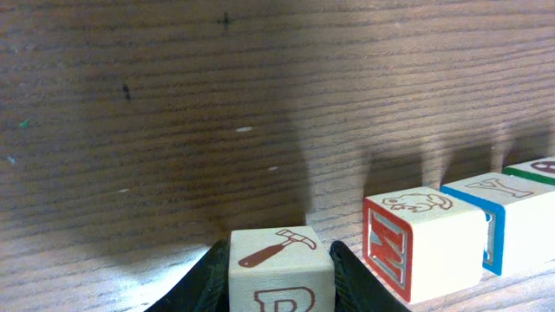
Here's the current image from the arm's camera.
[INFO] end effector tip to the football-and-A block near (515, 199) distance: 8.9 cm.
